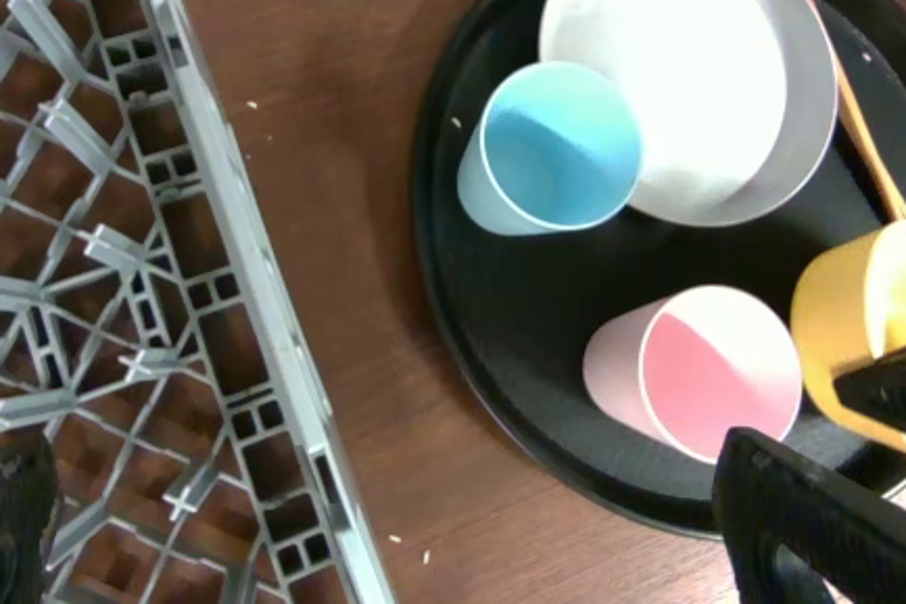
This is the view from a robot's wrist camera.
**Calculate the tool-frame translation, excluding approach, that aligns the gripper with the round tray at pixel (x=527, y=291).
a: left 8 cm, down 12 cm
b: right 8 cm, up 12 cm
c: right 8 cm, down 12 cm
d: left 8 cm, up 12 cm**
c

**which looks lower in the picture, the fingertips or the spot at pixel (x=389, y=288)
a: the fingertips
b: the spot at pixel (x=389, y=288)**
a

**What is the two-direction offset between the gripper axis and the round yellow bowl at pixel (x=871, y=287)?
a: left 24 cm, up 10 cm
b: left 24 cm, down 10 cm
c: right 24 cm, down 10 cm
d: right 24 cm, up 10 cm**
c

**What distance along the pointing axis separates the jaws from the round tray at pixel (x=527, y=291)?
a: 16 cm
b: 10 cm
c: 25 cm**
c

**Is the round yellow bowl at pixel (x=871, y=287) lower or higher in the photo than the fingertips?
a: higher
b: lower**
a

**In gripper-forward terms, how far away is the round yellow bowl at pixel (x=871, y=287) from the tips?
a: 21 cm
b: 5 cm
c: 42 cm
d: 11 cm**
a

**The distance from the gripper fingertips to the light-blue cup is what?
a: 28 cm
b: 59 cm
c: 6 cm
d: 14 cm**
a

